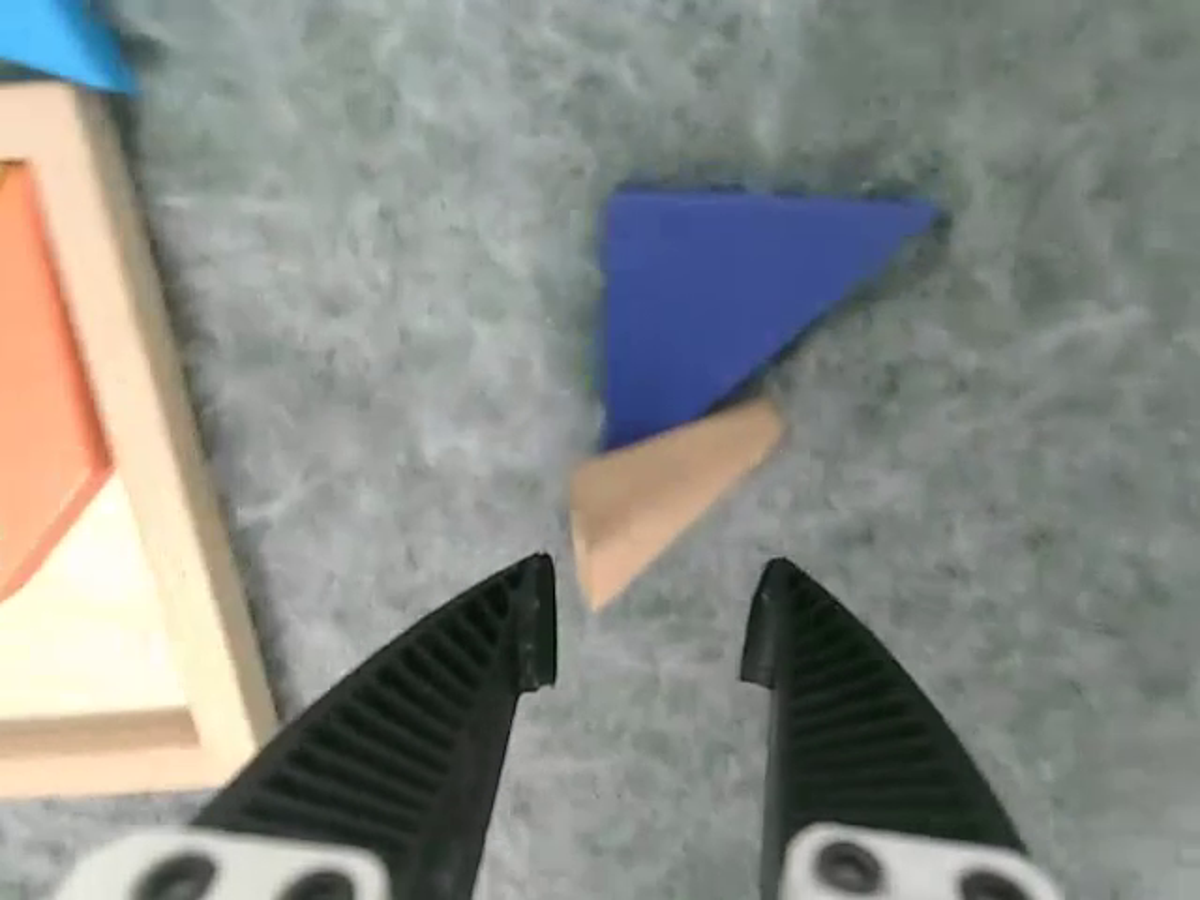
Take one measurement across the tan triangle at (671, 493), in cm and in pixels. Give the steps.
Real size ≈ 1.6 cm
Endpoints: (628, 447), (696, 520)
Size in the image = √((696 − 628)² + (520 − 447)²) = 100 px
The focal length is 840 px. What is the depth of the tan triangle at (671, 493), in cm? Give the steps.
Depth = focal length × real size ÷ size in the image = 840 × 1.6 ÷ 100 = 13.4 cm
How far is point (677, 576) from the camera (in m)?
0.151
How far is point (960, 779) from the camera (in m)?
0.086
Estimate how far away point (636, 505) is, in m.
0.133
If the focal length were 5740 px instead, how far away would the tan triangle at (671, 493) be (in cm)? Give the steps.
Depth = focal length × real size ÷ size in the image = 5740 × 1.6 ÷ 100 = 91.8 cm
